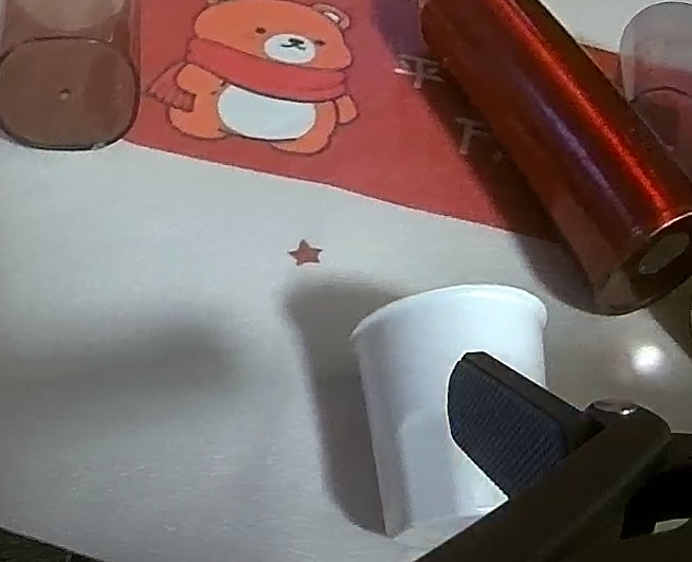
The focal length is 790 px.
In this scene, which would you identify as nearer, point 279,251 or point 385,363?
point 385,363

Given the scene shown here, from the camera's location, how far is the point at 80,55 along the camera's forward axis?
11.26 inches

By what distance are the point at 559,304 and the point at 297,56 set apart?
185mm

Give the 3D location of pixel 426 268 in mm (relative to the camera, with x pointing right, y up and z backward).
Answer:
(33, 5, -322)

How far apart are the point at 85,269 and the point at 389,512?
14.4cm

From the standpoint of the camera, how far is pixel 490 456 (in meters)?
0.132

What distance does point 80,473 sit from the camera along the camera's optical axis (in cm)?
23.7

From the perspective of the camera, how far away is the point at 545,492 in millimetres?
84

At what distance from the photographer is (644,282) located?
1.037 ft

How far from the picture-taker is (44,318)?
269 mm

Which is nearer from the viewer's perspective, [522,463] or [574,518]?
[574,518]

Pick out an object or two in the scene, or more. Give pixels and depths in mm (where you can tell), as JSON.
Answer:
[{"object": "tumbler", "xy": [566, 133], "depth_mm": 324}, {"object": "white paper cup", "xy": [429, 409]}, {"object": "bear-print tablecloth", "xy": [101, 260], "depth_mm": 289}]

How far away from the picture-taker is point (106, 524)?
22.9 cm

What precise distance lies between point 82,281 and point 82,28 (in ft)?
0.326

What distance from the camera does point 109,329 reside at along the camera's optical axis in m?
0.272

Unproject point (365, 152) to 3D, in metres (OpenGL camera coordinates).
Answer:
(0.009, 0.058, -0.360)

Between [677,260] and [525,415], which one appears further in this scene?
[677,260]

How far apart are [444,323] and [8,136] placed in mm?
201
